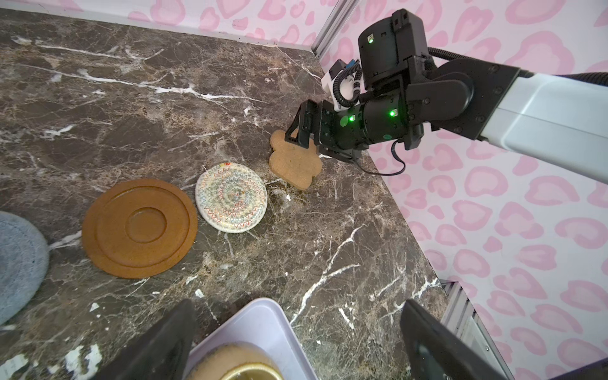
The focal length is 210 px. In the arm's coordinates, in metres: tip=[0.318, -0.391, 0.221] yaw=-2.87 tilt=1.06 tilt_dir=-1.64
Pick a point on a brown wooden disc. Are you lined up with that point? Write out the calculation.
Brown wooden disc: pixel (140, 224)
Going straight down, the gripper lands at: (204, 314)
Gap right in the image ≈ -0.088 m
Gap up in the image ≈ 0.086 m
Image right, in the arm's axes = (cos(yaw), sin(yaw)) = (cos(-2.87), sin(-2.87)) = (-0.963, -0.268)
Image up, in the arm's axes = (-sin(yaw), cos(yaw)) = (0.268, -0.963)
Move = gap right · image right + gap up · image up = -0.088 · (-0.963, -0.268) + 0.086 · (0.268, -0.963) = (0.108, -0.059) m
Target = tip + move = (0.318, -0.391) + (0.108, -0.059) = (0.426, -0.450) m
Distance to move = √(0.108² + (-0.059)²) = 0.123 m
Lined up (within 0.02 m)? 0.123 ≥ 0.02, so no
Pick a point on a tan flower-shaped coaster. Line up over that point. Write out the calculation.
Tan flower-shaped coaster: pixel (294, 162)
Going straight down, the gripper lands at: (204, 314)
Gap right in the image ≈ 0.115 m
Gap up in the image ≈ 0.236 m
Image right, in the arm's axes = (cos(yaw), sin(yaw)) = (cos(-2.87), sin(-2.87)) = (-0.963, -0.268)
Image up, in the arm's axes = (-sin(yaw), cos(yaw)) = (0.268, -0.963)
Move = gap right · image right + gap up · image up = 0.115 · (-0.963, -0.268) + 0.236 · (0.268, -0.963) = (-0.047, -0.258) m
Target = tip + move = (0.318, -0.391) + (-0.047, -0.258) = (0.271, -0.649) m
Distance to move = √((-0.047)² + (-0.258)²) = 0.262 m
Lined up already (within 0.02 m)? 0.262 ≥ 0.02, so no
